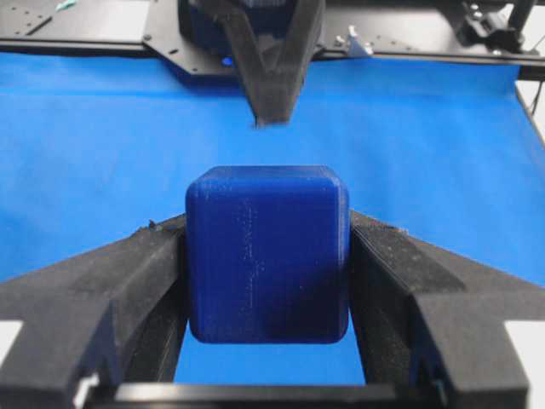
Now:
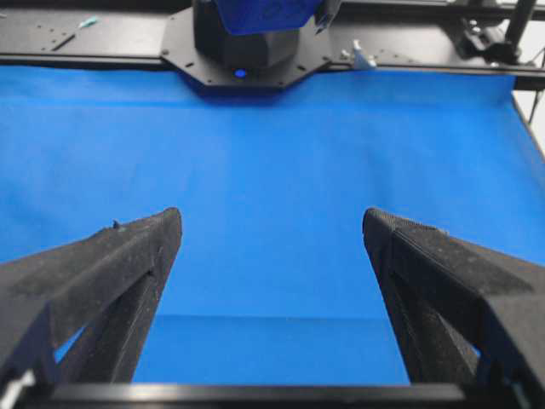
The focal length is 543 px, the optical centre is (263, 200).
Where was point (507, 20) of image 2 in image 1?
[511, 5]
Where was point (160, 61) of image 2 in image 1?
[142, 47]
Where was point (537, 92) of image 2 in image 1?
[541, 82]
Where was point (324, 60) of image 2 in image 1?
[318, 47]
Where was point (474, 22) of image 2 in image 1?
[476, 7]
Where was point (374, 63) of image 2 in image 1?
[370, 50]
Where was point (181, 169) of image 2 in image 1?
[164, 166]
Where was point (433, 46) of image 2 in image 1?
[433, 32]
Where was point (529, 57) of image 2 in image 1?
[531, 44]
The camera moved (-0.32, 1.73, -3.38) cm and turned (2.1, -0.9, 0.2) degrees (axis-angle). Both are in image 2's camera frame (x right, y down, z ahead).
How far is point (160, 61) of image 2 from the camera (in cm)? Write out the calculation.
In image 1: (142, 47)
Lens distortion: small
Corrected for the turn = (142, 47) rotated by (-2.1, 0.9, -0.2) degrees = (152, 69)
Disparity in x = 152 - 160 = -8 px, too small to triangulate
Depth by eye ~ 62.4 cm
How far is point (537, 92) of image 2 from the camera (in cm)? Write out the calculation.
In image 1: (541, 82)
Lens distortion: small
Corrected for the turn = (541, 82) rotated by (-2.1, 0.9, -0.2) degrees = (549, 101)
Disparity in x = 549 - 537 = 12 px
Pixels from centre = 549 - 263 = 286 px
Depth = (focal length * move right - pixels from centre * move ahead) / disparity = (543 * (-0.32) - 286 * (-3.38)) / 12 = (-173.76 - (-966.68)) / 12 = 792.92 / 12 = 66.1 cm
